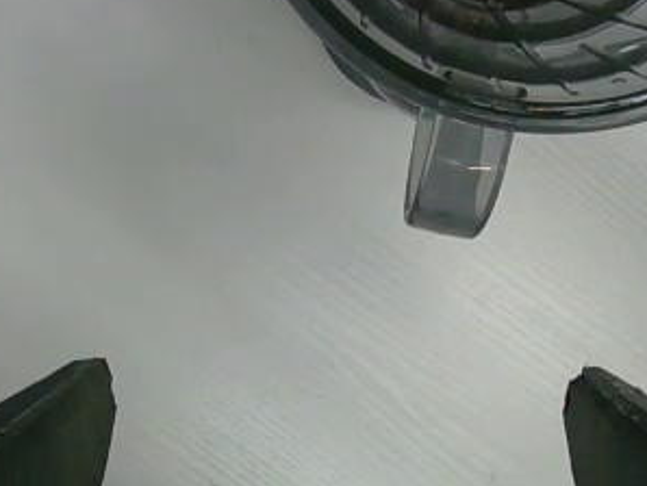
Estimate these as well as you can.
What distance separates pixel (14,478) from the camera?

~0.11 m

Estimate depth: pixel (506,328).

~0.35 m

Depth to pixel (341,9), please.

~0.13 m

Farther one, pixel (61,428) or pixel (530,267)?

pixel (530,267)

